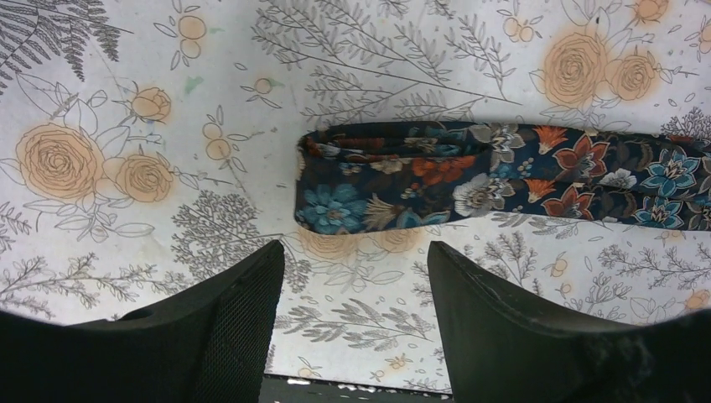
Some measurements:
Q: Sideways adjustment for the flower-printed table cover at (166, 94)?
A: 9.8 cm to the left, roughly.
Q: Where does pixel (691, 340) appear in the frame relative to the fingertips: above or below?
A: In the frame, pixel (691, 340) is below the fingertips.
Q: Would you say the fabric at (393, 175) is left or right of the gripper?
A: The fabric at (393, 175)? right.
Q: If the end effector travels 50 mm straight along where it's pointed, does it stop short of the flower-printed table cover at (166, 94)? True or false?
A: true
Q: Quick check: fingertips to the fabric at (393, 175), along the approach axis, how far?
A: About 3.3 cm along the axis.
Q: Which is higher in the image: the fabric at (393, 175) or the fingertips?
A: The fabric at (393, 175) is higher in the image.
